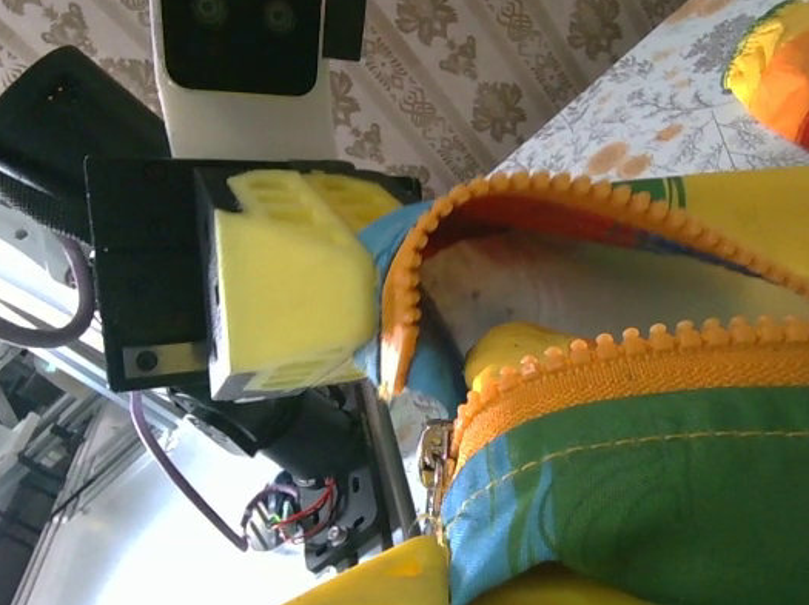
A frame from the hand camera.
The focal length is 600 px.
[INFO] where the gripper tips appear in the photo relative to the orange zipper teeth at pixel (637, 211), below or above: Below.
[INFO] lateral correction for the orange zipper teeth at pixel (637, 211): Right.
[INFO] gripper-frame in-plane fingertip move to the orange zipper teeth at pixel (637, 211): Right 3.2 centimetres, up 4.8 centimetres.
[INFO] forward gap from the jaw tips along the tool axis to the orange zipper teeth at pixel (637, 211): 3.3 centimetres.
